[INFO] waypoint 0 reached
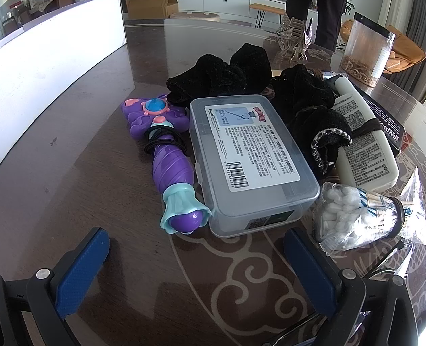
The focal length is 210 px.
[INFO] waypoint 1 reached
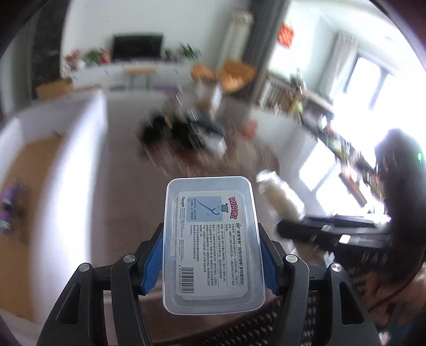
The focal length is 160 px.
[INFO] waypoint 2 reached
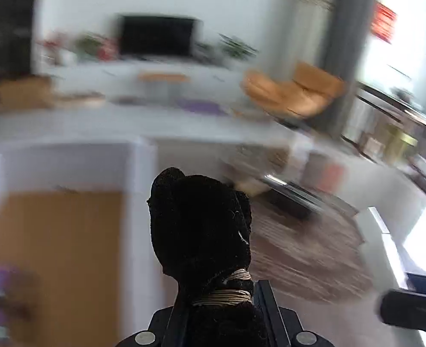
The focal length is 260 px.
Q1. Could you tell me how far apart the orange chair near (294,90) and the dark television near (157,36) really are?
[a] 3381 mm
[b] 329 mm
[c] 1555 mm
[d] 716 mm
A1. c

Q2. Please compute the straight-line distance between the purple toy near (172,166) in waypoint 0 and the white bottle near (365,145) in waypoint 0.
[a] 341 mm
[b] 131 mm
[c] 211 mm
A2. b

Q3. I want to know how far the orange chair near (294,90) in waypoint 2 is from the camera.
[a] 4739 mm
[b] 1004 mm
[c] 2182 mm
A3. c

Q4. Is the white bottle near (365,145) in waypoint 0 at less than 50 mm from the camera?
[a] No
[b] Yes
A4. a

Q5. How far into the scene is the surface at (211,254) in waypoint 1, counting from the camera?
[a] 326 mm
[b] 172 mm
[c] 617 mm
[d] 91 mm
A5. d

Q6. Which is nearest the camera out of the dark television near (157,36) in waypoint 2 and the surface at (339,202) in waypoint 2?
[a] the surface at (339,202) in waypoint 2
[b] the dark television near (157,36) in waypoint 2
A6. a

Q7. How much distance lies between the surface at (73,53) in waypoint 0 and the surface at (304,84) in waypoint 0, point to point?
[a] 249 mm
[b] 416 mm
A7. a

